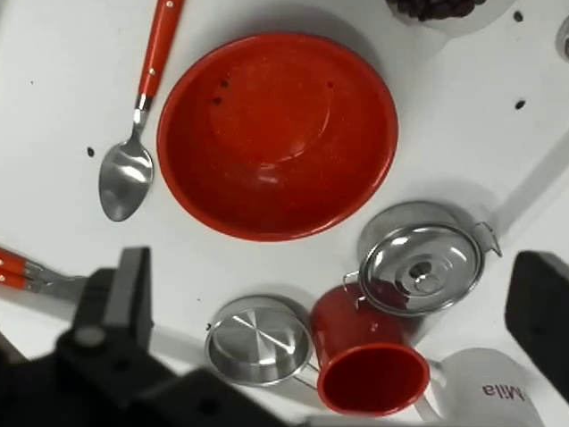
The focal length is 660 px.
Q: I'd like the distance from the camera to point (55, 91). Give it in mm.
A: 467 millimetres
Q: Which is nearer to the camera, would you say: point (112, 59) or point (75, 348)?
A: Point (75, 348)
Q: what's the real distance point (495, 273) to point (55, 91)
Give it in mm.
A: 413 millimetres
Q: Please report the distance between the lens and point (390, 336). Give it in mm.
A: 558 millimetres
